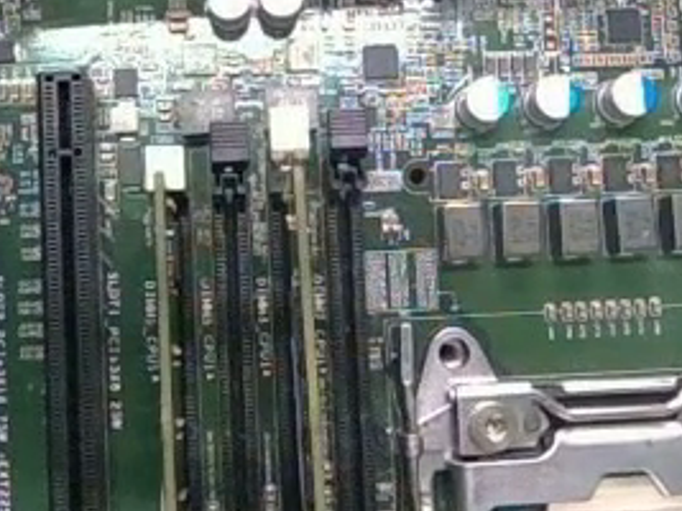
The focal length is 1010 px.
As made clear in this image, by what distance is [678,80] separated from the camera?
192mm

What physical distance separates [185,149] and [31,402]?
0.055 metres

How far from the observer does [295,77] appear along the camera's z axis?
18.5 cm

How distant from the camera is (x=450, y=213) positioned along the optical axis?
181 millimetres

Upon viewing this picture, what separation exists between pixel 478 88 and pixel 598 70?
0.087ft

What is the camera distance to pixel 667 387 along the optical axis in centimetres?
18.5

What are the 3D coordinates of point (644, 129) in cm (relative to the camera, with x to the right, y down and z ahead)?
(5.6, -2.4, 19.1)

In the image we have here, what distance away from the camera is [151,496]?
0.592ft

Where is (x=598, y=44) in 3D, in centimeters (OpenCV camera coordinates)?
(4.8, -4.0, 19.0)

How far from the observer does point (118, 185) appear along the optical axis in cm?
18.1

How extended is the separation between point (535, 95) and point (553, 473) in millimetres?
66

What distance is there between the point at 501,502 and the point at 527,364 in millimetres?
25

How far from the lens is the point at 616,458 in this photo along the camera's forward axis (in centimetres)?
18.3

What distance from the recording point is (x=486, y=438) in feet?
0.590

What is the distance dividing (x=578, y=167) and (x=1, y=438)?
0.116 metres

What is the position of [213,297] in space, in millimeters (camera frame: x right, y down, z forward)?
(-23, 7, 181)

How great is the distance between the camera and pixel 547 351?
188 mm

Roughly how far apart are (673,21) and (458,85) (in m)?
0.043
